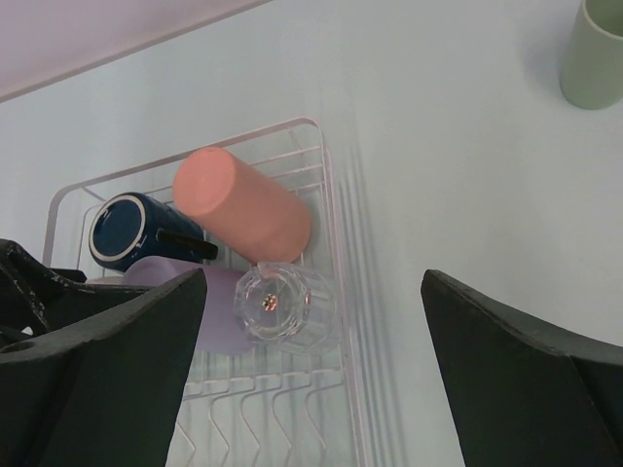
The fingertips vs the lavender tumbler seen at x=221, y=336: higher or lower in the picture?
higher
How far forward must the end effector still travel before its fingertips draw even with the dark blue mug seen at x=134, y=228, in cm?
15.7 cm
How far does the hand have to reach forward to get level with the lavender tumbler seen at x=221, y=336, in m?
0.059 m
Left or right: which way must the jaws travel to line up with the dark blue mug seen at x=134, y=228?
left
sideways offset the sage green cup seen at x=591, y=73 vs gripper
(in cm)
right 23.6 cm
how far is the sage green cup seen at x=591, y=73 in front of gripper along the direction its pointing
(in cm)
22.8 cm
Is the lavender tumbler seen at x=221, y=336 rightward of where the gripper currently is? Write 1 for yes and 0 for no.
0
